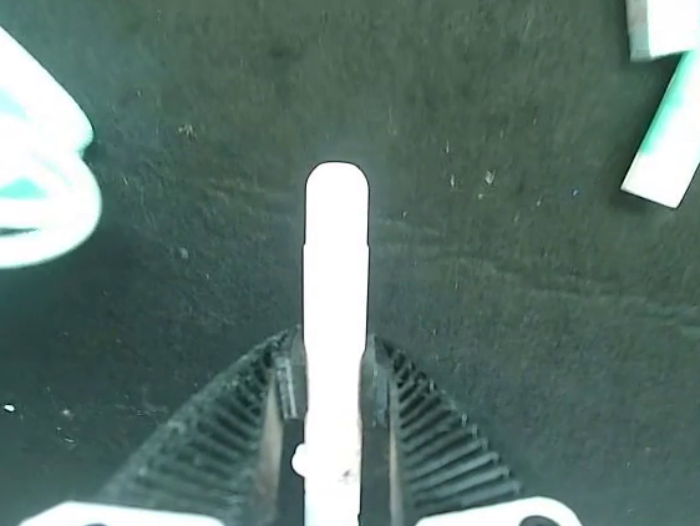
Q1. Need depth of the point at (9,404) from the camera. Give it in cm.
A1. 24.9 cm

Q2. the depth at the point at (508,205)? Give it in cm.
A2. 21.4 cm

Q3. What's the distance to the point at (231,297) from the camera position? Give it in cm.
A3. 22.9 cm

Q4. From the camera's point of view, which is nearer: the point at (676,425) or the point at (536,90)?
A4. The point at (536,90)

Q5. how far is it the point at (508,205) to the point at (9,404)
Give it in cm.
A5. 22.8 cm

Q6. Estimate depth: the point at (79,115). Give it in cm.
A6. 21.2 cm

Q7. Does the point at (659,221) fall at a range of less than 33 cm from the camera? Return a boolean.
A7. True

